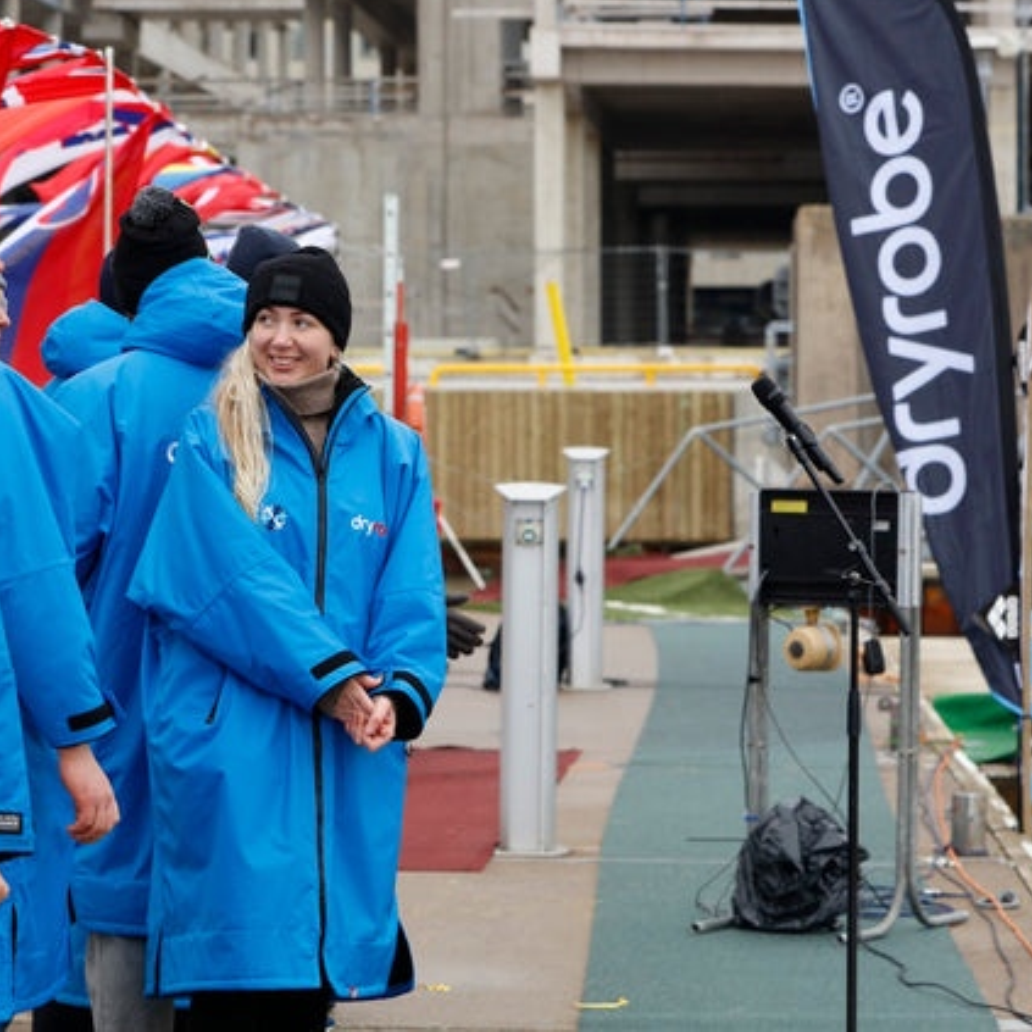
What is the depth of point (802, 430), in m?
6.062
